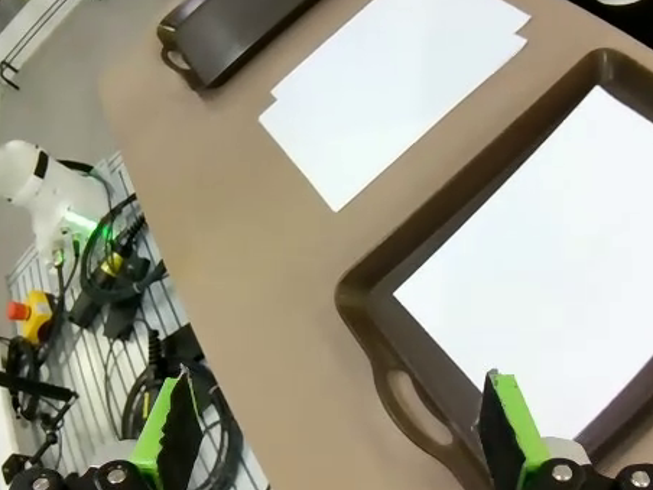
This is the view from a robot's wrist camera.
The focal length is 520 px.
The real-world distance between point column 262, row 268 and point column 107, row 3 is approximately 363.0 centimeters.
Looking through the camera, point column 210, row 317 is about 59.7 centimeters away.
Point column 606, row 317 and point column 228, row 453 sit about 51.5 centimeters from each other.
